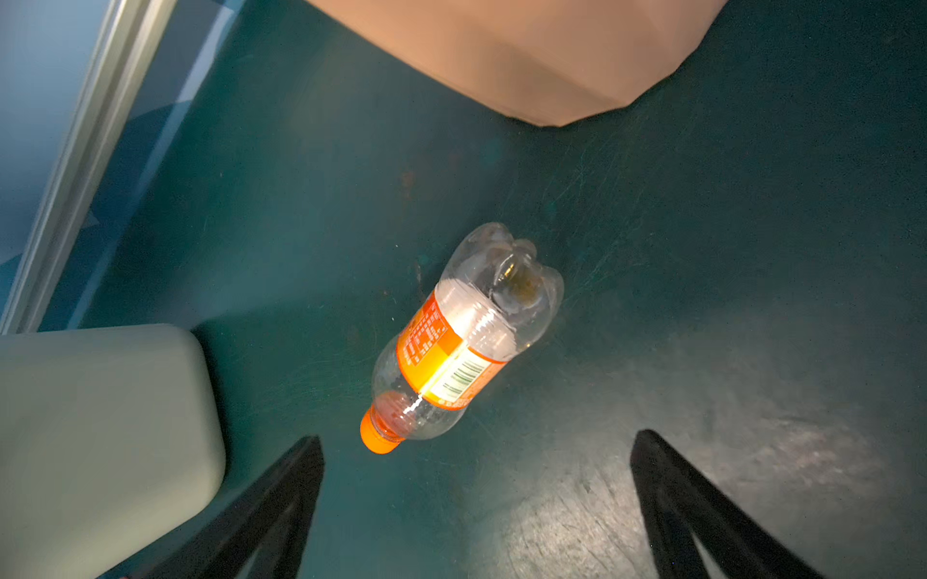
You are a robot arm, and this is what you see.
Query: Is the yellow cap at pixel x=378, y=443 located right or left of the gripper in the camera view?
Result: Left.
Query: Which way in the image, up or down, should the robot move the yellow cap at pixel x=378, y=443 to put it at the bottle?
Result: Up.
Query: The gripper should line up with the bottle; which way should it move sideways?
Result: Right.
